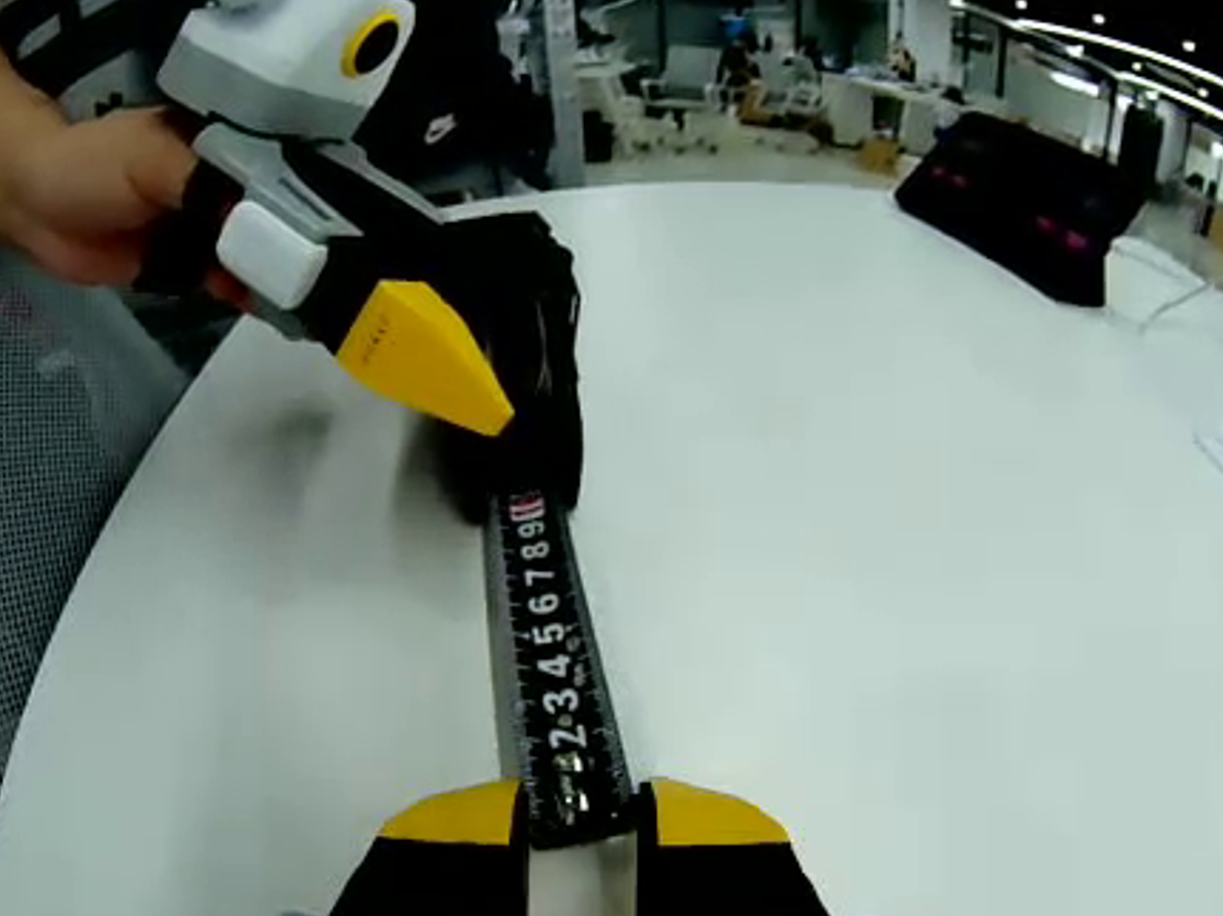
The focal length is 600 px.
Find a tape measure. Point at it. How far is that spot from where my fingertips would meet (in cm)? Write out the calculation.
Where the fingertips would meet: pixel (604, 753), depth: about 12.5 cm
Tape measure: pixel (550, 667), depth: about 13.3 cm
Ahead = object depth - fingertip depth = 13.3 - 12.5 = 0.8 cm
Right of the fingertips: about -1.2 cm
Down from the fingertips: about -1.9 cm
Total distance = sqrt(ahead^2 + right^2 + down^2) = sqrt(0.8^2 + (-1.2)^2 + (-1.9)^2) = 2.4 cm
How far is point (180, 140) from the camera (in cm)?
14.4
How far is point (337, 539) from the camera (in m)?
0.20
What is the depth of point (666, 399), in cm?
25.9
